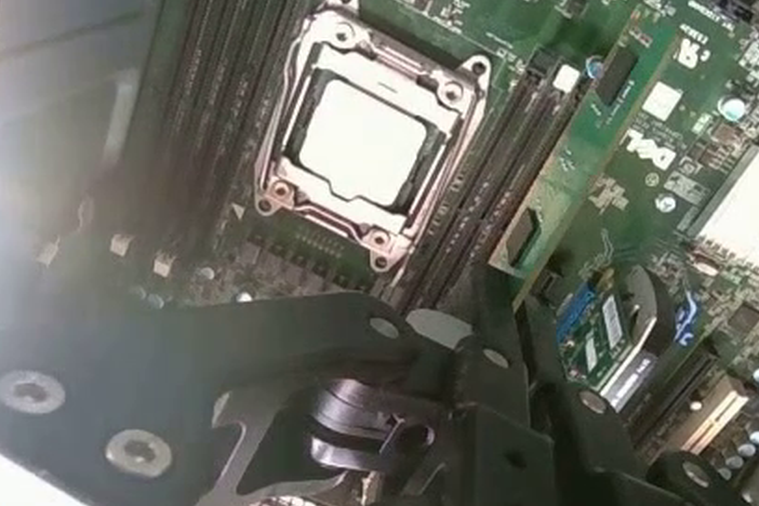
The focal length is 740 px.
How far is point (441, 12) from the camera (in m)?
0.27
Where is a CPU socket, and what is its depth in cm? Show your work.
Pixel: (374, 121)
Edges: (317, 221), (405, 47)
Span in pixels = √((405 − 317)² + (221 − 47)²) = 195 px
Actual span ≈ 8.1 cm
Distance from the camera = focal length × actual span ÷ span in pixels = 740 × 8.1 ÷ 195 = 30.7 cm
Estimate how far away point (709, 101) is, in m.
0.28
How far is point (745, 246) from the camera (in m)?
0.30
